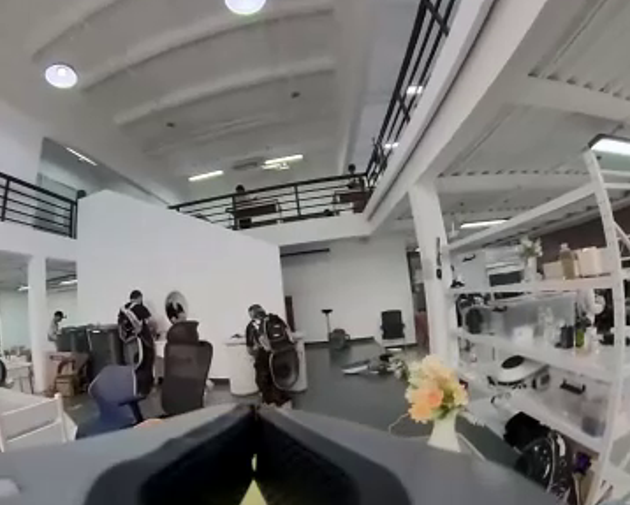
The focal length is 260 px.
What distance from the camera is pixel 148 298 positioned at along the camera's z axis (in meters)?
3.713

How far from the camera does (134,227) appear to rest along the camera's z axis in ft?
12.804

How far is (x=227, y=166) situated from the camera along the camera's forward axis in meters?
8.512

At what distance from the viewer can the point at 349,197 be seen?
5.962 meters

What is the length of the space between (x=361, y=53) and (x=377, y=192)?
2.489m

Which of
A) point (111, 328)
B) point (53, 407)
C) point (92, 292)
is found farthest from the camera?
point (92, 292)

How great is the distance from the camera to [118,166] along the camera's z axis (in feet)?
18.288

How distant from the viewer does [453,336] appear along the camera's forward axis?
279.9cm

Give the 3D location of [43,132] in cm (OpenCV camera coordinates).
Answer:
(-529.3, -266.8, 343.1)

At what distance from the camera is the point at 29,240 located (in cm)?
281.4

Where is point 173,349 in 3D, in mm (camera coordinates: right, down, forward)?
(-1020, 713, 1675)

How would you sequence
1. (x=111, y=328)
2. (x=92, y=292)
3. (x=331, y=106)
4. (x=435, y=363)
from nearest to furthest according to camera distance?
(x=435, y=363) → (x=111, y=328) → (x=92, y=292) → (x=331, y=106)

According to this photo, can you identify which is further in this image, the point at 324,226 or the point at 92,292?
the point at 324,226

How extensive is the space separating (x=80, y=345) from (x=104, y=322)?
0.698 m

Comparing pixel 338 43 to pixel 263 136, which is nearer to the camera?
pixel 338 43

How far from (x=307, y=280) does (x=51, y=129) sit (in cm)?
679.8

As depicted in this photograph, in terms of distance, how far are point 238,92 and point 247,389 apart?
21.081 ft

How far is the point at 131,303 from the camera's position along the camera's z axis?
3154 millimetres

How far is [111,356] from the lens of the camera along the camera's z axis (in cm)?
291.5

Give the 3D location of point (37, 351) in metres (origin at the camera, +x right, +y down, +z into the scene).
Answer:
(-4.516, 1.600, 2.710)

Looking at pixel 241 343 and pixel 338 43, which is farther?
pixel 338 43

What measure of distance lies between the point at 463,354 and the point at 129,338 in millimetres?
4240

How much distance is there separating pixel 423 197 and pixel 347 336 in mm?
4137
